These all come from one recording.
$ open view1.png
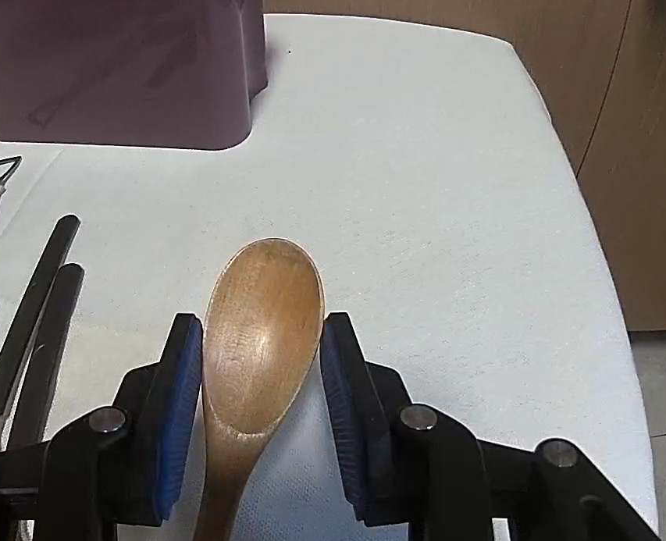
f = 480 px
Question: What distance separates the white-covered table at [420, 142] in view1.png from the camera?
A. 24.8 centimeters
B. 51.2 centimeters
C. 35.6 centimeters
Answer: A.

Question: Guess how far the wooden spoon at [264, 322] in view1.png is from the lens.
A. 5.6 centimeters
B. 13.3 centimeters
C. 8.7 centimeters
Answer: B.

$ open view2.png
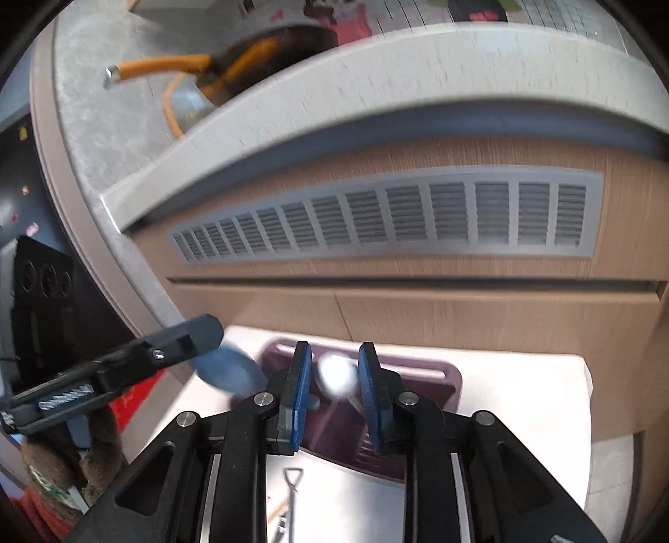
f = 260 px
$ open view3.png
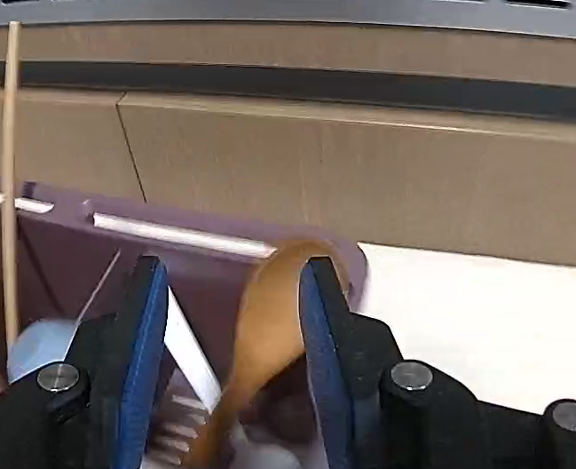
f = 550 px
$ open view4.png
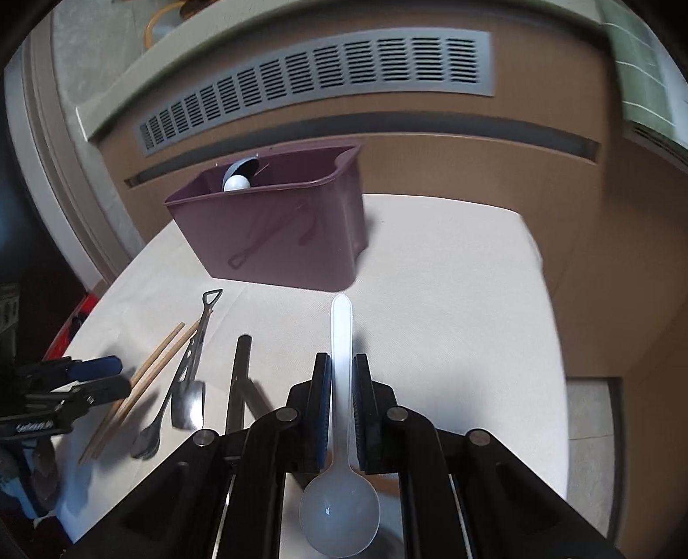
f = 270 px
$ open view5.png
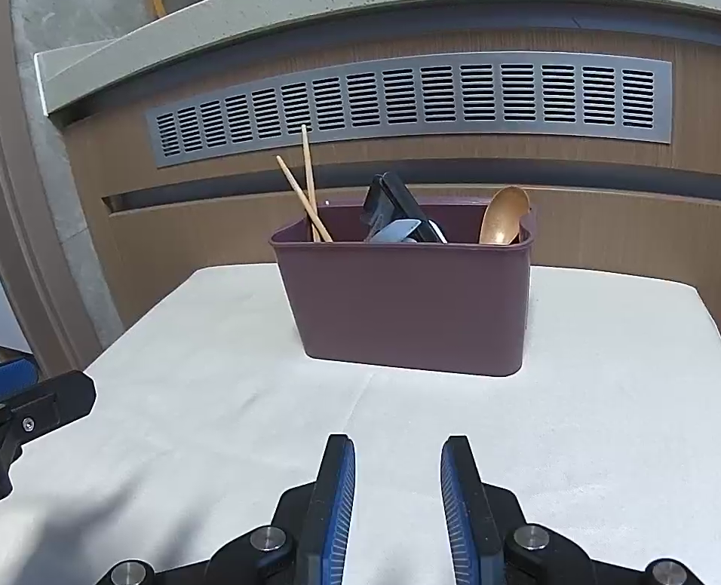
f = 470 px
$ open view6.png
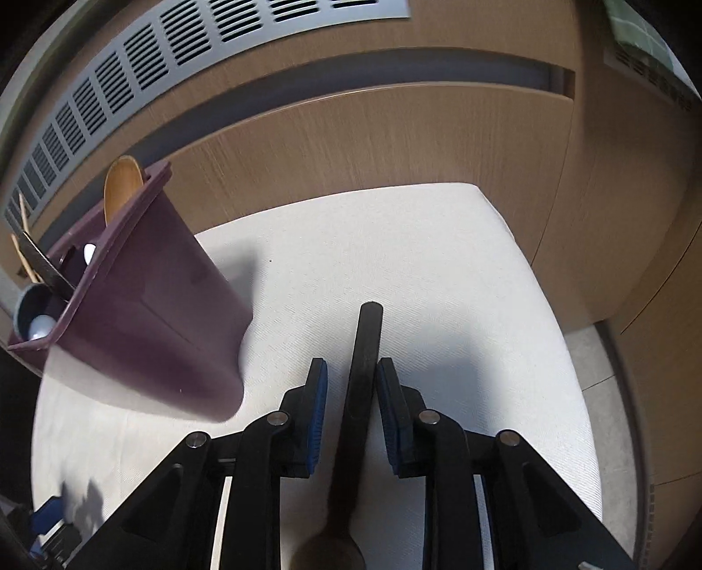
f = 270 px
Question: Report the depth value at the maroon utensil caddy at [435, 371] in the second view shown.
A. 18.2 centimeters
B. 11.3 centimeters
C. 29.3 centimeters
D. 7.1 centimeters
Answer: A.

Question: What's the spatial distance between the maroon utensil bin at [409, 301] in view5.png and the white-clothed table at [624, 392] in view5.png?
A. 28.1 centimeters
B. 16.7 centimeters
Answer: B.

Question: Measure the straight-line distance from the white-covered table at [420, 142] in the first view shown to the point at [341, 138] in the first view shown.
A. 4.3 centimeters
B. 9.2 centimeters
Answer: A.

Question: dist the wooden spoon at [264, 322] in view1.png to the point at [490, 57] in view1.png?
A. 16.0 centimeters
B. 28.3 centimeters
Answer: B.

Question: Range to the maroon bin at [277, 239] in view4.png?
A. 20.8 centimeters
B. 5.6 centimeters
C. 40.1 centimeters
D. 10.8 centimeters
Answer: A.

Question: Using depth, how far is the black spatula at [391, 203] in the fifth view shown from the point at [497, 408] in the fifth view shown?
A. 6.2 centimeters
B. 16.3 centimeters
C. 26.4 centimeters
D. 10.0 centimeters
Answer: B.

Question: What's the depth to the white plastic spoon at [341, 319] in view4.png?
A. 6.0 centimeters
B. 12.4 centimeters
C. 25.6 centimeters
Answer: B.

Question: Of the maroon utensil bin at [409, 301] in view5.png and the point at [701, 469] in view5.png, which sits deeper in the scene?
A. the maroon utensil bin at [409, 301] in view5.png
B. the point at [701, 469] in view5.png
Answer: A.

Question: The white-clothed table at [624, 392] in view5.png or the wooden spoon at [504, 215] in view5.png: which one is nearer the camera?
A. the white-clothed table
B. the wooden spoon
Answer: A.

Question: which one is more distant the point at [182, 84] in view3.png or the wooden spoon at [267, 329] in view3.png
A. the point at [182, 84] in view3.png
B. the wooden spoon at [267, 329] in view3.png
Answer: A.

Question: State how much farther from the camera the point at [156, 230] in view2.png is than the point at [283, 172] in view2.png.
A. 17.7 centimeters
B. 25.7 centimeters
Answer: A.

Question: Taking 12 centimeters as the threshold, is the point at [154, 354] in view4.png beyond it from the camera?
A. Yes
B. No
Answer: A.

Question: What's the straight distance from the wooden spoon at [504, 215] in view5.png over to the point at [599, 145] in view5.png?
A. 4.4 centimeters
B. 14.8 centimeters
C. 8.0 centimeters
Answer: B.

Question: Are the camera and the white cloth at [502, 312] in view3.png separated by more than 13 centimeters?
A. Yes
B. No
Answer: A.

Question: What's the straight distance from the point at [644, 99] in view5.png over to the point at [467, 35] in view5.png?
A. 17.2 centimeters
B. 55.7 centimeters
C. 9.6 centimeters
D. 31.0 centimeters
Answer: A.

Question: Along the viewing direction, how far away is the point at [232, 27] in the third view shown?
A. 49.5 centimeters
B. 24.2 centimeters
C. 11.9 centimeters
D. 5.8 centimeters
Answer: B.

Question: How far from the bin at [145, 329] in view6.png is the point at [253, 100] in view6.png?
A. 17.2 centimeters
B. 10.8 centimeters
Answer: A.

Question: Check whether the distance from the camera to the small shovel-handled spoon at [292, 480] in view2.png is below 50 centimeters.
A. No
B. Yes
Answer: B.

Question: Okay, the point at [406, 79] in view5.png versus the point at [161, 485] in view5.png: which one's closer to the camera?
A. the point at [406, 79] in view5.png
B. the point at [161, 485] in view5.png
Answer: B.

